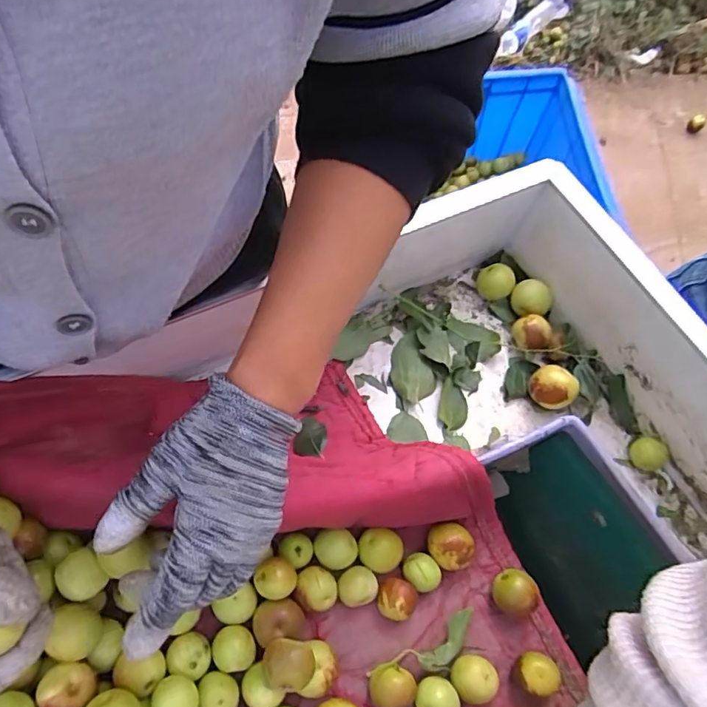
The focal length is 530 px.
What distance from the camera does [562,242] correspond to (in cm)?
52.0

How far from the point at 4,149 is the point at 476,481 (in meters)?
0.332

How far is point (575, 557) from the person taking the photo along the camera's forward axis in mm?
459

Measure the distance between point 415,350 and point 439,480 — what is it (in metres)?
0.176

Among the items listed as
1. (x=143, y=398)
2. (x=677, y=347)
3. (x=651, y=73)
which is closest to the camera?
(x=143, y=398)

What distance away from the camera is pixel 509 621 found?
16.01 inches

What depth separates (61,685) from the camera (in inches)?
11.46

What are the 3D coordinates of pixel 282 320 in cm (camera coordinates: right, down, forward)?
(-3.9, -1.6, 28.2)

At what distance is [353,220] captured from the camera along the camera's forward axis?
0.284 metres

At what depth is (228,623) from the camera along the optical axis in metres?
0.352

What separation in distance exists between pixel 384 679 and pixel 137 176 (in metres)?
0.351

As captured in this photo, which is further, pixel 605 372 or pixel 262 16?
pixel 605 372

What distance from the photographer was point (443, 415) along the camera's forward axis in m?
0.492

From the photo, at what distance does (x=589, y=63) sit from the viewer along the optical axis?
1816 millimetres

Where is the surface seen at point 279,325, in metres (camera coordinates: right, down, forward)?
(-0.041, -0.014, 0.282)

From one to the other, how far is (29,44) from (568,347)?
492 mm

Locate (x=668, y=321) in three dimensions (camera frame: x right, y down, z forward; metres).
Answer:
(0.243, -0.022, 0.449)

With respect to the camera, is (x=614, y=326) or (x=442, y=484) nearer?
(x=442, y=484)

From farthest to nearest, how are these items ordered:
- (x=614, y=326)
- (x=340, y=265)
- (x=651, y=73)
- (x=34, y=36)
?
1. (x=651, y=73)
2. (x=614, y=326)
3. (x=340, y=265)
4. (x=34, y=36)

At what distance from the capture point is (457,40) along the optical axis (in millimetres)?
267

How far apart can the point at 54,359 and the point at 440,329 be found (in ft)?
1.191

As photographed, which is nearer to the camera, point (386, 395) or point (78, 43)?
point (78, 43)

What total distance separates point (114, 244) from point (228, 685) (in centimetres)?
29.9
